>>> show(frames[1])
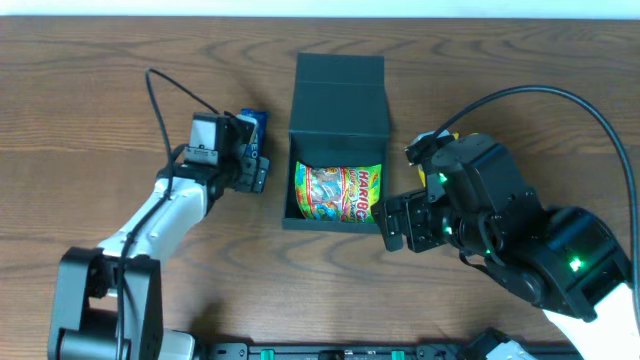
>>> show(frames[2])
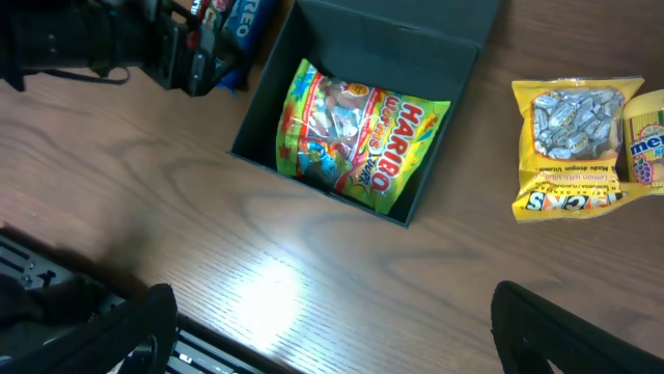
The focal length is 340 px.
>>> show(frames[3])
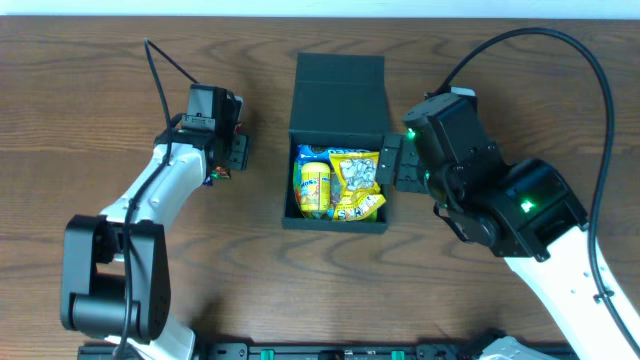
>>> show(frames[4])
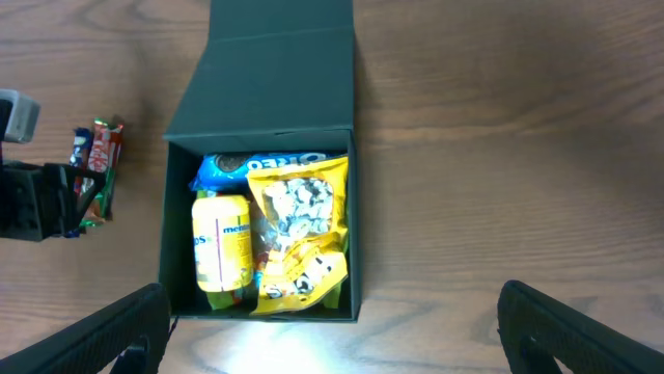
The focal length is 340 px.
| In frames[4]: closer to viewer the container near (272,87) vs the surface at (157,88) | The container near (272,87) |
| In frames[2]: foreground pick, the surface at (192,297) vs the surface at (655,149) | The surface at (655,149) |
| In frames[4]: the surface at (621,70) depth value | 38.2 cm |
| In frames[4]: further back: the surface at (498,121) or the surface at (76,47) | The surface at (76,47) |
